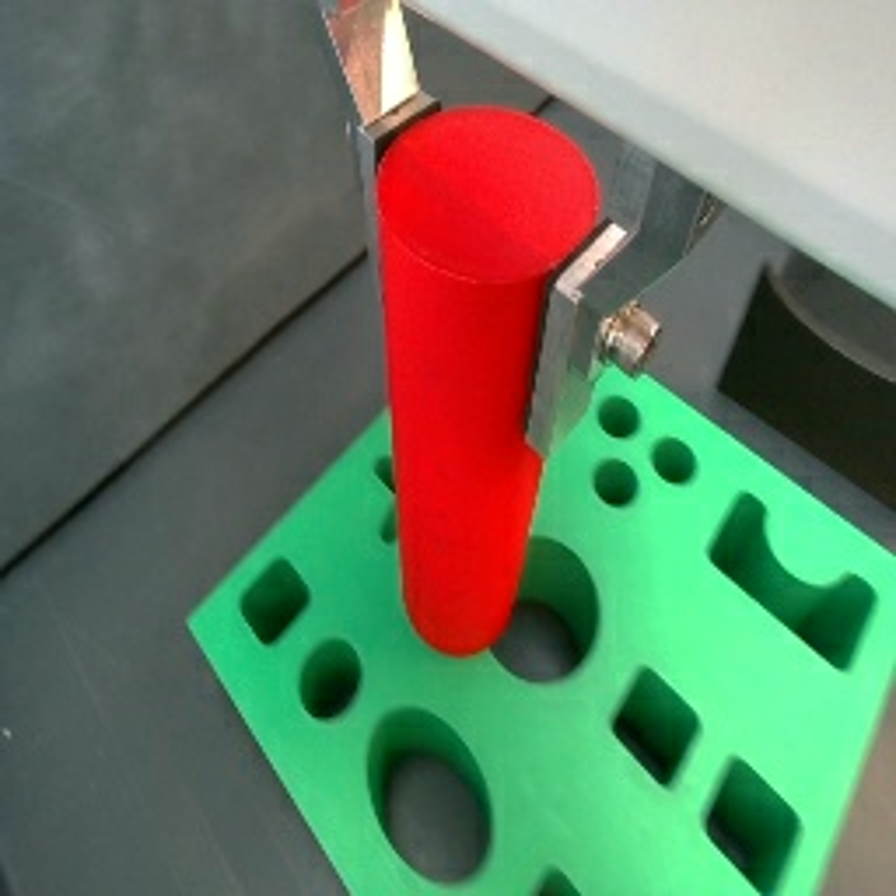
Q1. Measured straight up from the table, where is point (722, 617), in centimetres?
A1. approx. 5.0 centimeters

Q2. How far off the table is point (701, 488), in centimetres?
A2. approx. 5.0 centimeters

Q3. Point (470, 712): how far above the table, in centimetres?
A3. approx. 5.0 centimeters

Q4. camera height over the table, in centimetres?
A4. approx. 27.4 centimeters

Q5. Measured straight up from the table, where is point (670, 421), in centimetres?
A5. approx. 5.1 centimeters

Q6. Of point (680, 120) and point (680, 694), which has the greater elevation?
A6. point (680, 120)

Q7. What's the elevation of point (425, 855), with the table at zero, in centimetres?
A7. approx. 0.0 centimeters

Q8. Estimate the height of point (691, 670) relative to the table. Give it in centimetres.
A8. approx. 5.0 centimeters

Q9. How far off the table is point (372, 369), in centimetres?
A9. approx. 0.0 centimeters

